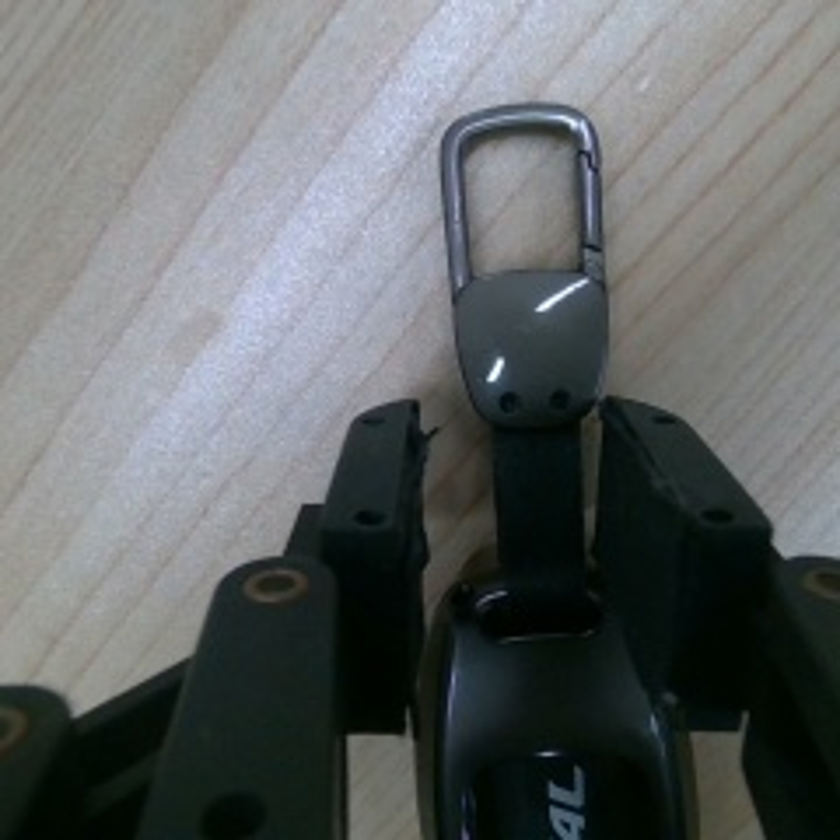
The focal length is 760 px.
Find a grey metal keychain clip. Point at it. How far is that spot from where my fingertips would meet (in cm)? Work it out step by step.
Where the fingertips would meet: pixel (499, 470), depth ≈ 11.4 cm
Grey metal keychain clip: pixel (530, 313), depth ≈ 9.0 cm
Forward = object depth - fingertip depth = 9.0 - 11.4 = -2.4 cm
Right of the fingertips ≈ 0.2 cm
Down from the fingertips ≈ -2.0 cm
Total distance = √(forward² + right² + down²) = √((-2.4)² + 0.2² + (-2.0)²) = 3.1 cm
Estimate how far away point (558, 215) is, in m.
0.107
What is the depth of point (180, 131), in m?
0.107
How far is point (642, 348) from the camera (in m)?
0.111
